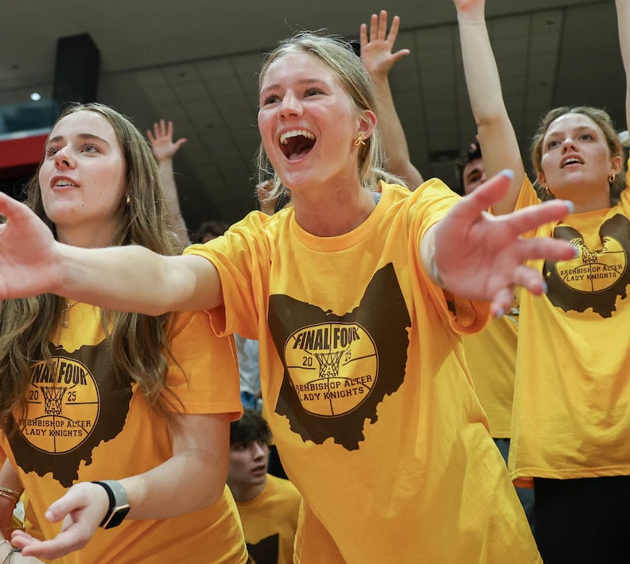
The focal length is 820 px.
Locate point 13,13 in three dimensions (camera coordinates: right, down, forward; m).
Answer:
(-2.63, -2.35, 7.14)

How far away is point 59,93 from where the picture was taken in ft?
24.0

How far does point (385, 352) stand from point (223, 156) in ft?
27.3

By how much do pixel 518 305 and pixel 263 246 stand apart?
3.98 feet

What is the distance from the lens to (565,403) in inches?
72.3

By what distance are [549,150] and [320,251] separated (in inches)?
42.2

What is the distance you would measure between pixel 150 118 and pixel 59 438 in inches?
299

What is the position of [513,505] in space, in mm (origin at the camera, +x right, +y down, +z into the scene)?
(338, 381, 1407)

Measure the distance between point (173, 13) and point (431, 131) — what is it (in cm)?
325

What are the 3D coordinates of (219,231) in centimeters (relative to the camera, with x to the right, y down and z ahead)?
(-50, -27, 431)

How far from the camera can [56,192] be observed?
1651 millimetres

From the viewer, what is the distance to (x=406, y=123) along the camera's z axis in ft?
29.3

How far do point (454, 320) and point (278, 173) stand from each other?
44cm

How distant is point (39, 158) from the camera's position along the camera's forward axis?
22.1ft

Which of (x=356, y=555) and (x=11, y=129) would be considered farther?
(x=11, y=129)

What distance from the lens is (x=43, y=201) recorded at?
1703 millimetres

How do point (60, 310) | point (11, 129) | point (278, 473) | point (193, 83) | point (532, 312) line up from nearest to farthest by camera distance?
1. point (60, 310)
2. point (532, 312)
3. point (278, 473)
4. point (11, 129)
5. point (193, 83)

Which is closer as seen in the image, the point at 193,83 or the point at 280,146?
the point at 280,146

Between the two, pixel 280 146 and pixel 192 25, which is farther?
pixel 192 25

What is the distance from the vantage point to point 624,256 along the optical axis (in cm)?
195

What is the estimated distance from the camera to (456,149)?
930cm

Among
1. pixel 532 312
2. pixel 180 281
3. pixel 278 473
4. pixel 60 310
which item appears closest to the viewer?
pixel 180 281

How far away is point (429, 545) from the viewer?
4.35ft
